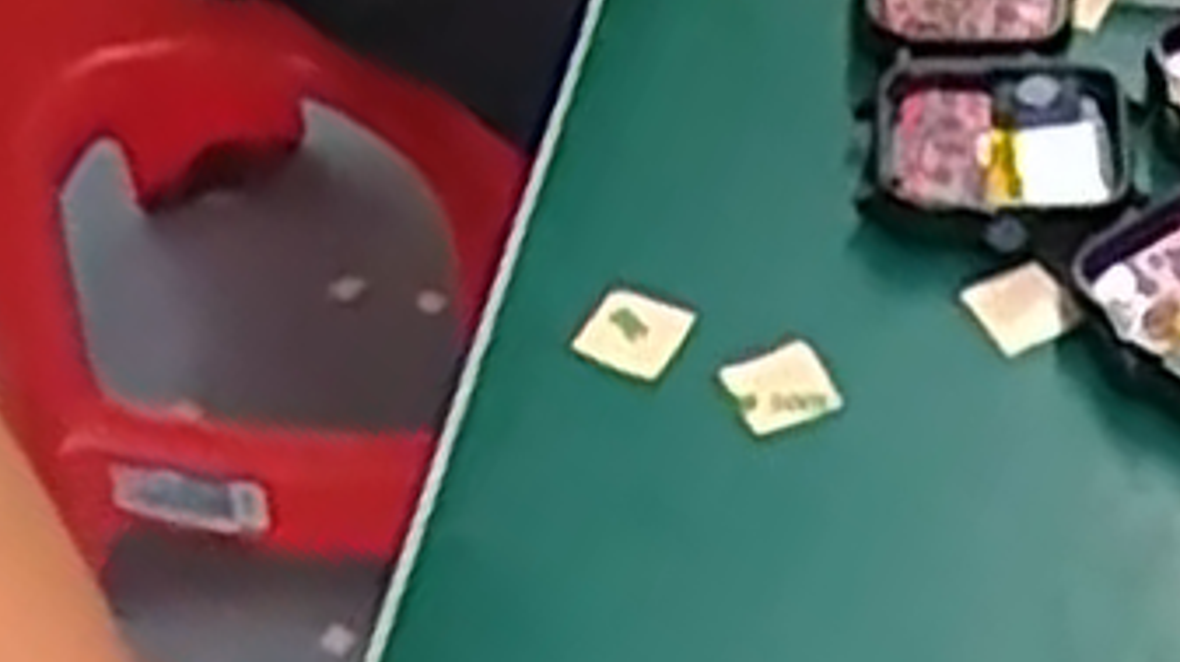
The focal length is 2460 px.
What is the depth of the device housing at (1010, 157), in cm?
42.3
